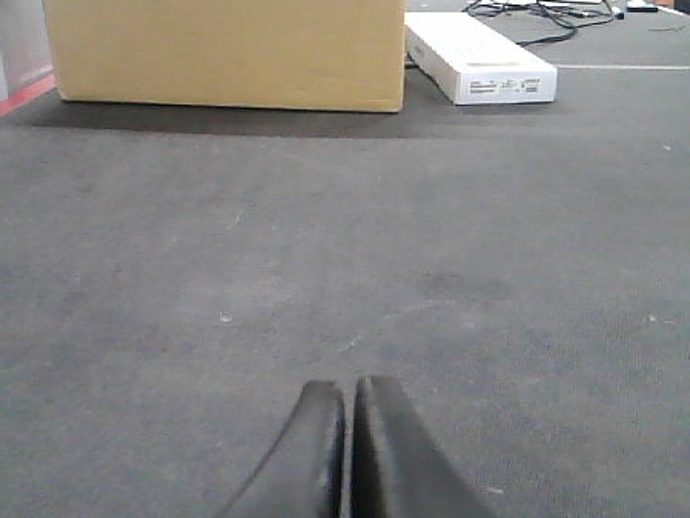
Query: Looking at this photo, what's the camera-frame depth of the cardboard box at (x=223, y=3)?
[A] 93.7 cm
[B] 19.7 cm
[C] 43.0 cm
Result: A
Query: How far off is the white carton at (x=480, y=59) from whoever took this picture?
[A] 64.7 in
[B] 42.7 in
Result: B
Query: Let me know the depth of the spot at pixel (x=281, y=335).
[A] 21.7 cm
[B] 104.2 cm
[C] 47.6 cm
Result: C
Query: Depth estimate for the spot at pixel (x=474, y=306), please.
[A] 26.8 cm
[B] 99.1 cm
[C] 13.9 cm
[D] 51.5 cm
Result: D
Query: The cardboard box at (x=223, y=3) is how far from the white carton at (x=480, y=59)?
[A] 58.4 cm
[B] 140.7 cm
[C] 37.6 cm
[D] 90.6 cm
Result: C
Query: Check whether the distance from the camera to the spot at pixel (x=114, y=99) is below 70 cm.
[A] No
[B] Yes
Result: A
